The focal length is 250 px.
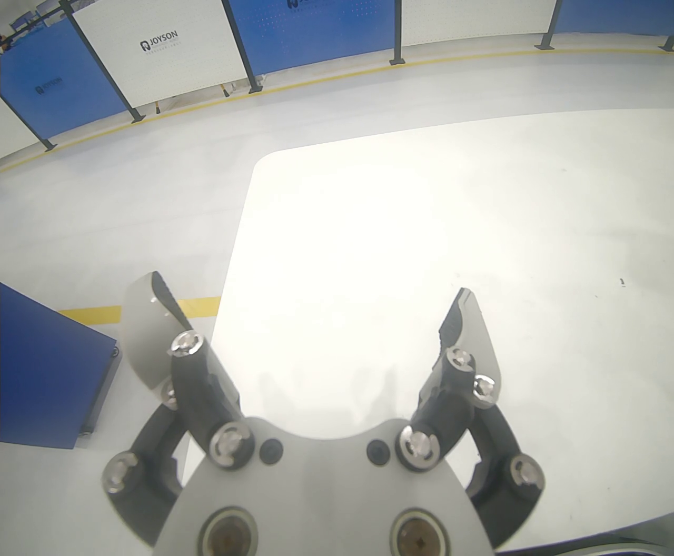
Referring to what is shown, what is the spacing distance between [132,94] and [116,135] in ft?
1.776

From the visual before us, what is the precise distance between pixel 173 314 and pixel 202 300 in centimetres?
130.6

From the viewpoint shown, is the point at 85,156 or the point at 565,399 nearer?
the point at 565,399

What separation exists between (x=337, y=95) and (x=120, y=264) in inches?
90.45

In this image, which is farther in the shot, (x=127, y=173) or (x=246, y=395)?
(x=127, y=173)

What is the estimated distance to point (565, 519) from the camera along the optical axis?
166mm

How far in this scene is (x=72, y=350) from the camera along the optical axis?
0.909 metres

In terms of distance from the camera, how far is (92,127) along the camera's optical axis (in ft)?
10.507

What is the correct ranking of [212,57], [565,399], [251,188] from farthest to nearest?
[212,57], [251,188], [565,399]

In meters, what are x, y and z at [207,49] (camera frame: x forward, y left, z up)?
(2.499, 1.273, 2.406)

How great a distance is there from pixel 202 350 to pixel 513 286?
32.1 centimetres

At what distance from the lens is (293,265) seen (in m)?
0.349

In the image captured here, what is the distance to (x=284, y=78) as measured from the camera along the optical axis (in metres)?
2.837

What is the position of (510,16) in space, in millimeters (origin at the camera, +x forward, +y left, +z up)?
(2061, -1699, 2428)

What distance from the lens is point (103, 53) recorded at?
243.0cm

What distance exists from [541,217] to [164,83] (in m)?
3.974

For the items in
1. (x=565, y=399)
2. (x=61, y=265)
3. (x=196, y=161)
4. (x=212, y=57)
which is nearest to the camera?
(x=565, y=399)

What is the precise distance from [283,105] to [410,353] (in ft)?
9.357

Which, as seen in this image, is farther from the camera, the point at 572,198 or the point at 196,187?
the point at 196,187

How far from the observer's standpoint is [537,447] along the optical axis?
19.6cm

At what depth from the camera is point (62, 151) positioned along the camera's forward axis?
117.21 inches

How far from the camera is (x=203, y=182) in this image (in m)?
1.879

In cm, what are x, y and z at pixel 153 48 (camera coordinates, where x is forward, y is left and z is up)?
(244.5, 184.6, 242.5)
